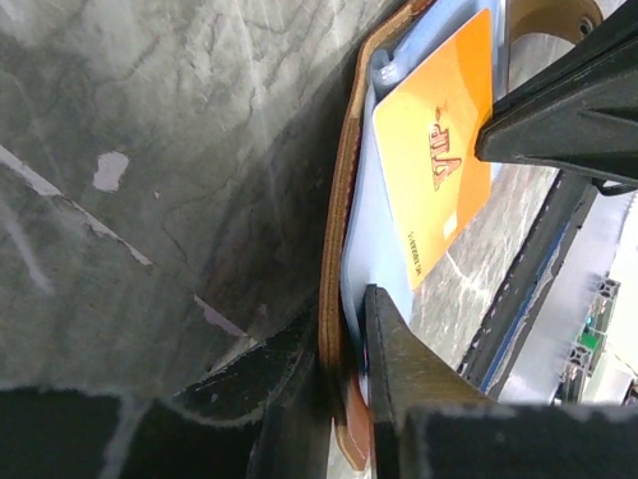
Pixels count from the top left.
**What's the length of the vector from pixel column 400, row 318 to pixel column 332, row 282? Report lengths in centimeters.**
around 1.7 cm

**Give me the depth of pixel column 343, row 396. Report lengths in centimeters.**
around 12.6 cm

**For pixel column 332, row 282 and pixel column 273, row 466, which is farther from the camera?**
pixel column 332, row 282

**Looking at this photo, what's the depth of pixel column 328, row 313? Report lengths in centimeters.**
around 12.0 cm

**Does pixel column 89, row 327 or pixel column 426, row 132 sit farther from the camera?**
pixel column 426, row 132

